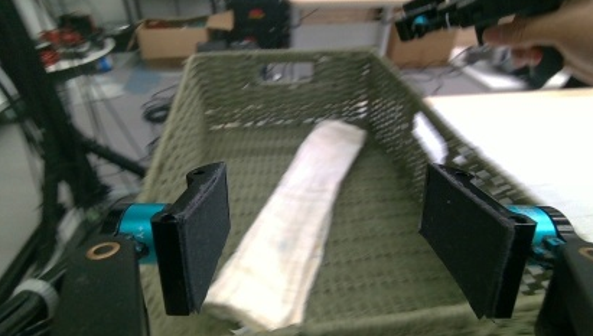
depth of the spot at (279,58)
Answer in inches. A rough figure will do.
17 inches
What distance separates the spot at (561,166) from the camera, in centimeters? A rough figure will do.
44 centimeters
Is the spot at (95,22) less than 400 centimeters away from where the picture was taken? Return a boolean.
True
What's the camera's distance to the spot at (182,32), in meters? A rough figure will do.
2.31 meters
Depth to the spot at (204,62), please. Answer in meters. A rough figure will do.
0.42 meters
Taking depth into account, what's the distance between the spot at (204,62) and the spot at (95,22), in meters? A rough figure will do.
3.02 meters
